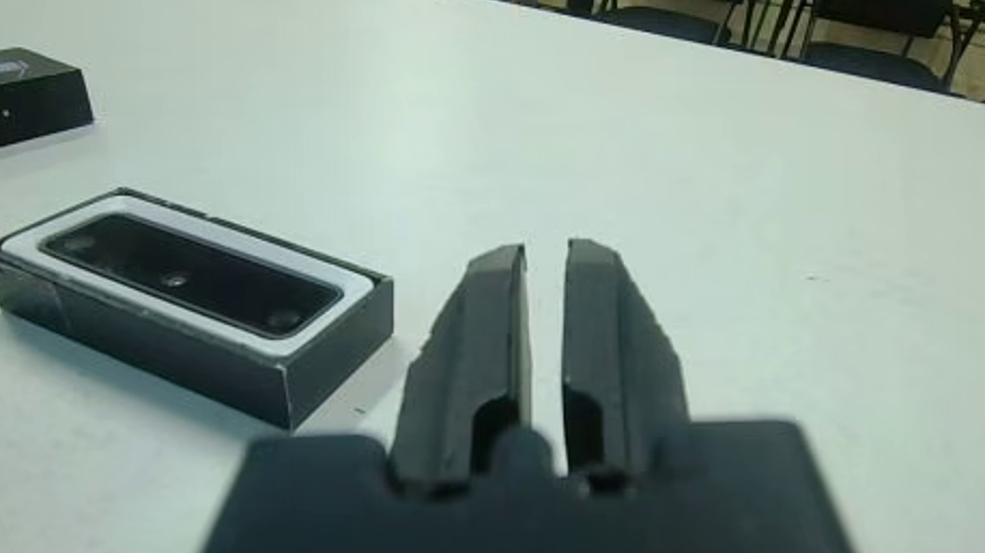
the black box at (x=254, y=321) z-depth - 16.6 centimeters
